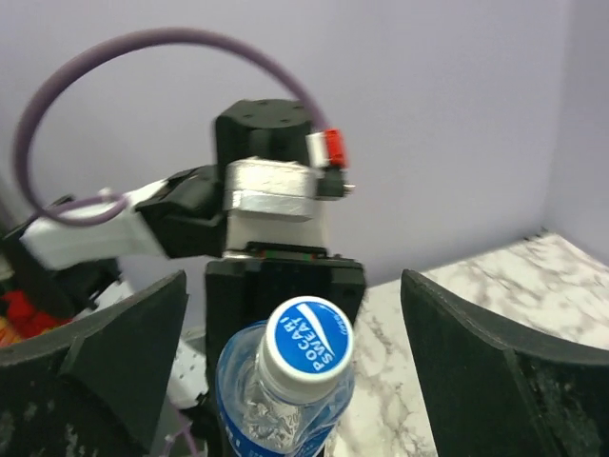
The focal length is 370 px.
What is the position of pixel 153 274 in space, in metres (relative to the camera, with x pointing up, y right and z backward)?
(-0.089, -0.314, -0.759)

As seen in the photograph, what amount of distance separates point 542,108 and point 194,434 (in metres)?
0.871

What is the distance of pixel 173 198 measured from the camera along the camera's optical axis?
29.4 cm

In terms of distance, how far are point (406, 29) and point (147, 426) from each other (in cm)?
68.4

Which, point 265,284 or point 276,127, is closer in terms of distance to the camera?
point 265,284

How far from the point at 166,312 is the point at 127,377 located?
29 millimetres

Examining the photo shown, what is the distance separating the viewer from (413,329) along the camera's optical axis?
0.131m

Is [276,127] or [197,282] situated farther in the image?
[197,282]

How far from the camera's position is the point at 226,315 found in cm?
20.8

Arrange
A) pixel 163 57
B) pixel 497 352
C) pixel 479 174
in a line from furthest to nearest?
pixel 479 174, pixel 163 57, pixel 497 352

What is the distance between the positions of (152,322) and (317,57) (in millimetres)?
595

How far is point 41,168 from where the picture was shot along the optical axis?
0.614 metres

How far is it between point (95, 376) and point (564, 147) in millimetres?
930

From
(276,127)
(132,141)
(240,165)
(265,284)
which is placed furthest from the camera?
(132,141)

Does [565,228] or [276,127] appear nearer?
[276,127]

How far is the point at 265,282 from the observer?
21.4cm

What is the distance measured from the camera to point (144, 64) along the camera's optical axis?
22.52 inches

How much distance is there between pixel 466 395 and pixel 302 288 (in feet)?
0.453

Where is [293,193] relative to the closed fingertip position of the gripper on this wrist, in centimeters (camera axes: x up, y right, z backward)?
(3.7, -0.1, -2.8)

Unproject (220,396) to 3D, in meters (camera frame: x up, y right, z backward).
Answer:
(-0.067, -0.035, -0.150)

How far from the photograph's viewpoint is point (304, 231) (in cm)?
21.6

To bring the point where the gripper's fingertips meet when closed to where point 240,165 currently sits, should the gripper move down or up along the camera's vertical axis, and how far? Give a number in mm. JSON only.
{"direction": "up", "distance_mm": 51}

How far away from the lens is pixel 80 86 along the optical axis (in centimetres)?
56.9

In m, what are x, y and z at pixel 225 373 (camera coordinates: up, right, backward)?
(-0.059, -0.034, -0.153)

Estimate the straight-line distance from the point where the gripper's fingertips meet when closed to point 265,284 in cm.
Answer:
6.9

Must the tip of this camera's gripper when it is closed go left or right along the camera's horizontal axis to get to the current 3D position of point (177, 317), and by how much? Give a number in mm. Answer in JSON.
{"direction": "left", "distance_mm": 42}

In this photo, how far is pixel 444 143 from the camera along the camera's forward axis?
2.437 ft
